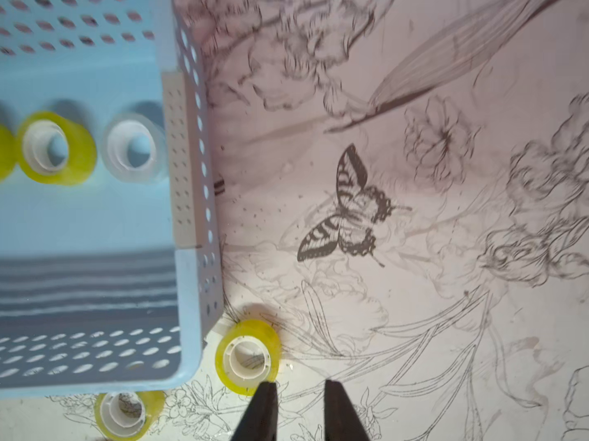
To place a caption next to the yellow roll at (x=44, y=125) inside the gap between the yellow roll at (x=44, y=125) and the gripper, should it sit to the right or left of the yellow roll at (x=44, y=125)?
Right.
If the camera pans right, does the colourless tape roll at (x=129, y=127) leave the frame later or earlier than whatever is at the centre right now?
Earlier.
